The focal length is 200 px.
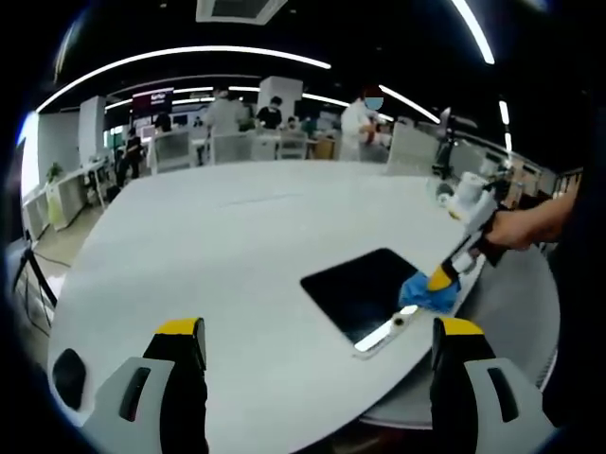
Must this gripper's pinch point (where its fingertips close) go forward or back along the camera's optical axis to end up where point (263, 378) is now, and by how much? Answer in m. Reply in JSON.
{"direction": "forward", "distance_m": 0.052}

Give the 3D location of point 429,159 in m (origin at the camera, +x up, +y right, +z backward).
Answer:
(0.632, 1.039, -1.480)

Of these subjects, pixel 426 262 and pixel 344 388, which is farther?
pixel 426 262

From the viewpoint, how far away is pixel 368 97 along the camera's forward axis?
1637 millimetres

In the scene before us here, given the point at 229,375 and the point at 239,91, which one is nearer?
the point at 229,375

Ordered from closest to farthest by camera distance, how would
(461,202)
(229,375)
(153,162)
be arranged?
(229,375) < (461,202) < (153,162)

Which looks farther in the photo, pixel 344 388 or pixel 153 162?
pixel 153 162

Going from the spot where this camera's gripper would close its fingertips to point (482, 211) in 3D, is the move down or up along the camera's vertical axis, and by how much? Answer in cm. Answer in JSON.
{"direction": "up", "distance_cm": 7.9}

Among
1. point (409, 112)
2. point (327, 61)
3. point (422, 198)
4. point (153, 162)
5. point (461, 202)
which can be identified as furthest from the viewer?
point (409, 112)

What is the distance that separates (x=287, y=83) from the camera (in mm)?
3610

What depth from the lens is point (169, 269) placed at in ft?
0.991

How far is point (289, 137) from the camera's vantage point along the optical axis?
135.03 inches

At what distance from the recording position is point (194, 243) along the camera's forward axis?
0.380 m

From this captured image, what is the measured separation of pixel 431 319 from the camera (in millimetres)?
265

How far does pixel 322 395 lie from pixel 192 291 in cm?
24.2

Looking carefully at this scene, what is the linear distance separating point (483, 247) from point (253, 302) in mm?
359

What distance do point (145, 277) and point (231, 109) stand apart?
8.694ft

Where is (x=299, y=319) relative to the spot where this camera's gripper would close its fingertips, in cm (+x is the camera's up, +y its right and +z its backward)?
(-7.3, -1.5, -13.6)

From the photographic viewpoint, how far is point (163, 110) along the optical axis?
6.217ft

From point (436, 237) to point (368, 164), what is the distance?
4.165 feet

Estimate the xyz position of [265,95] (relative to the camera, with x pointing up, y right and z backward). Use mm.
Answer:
(2984, -1021, -3600)

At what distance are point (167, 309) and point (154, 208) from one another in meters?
0.452

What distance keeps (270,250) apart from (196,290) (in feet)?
0.554

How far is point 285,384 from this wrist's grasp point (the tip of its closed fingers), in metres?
0.133

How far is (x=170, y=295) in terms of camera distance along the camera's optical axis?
0.825 feet

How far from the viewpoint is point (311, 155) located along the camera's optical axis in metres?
3.904

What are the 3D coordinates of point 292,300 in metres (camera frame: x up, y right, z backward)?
(-0.105, -0.030, -0.289)
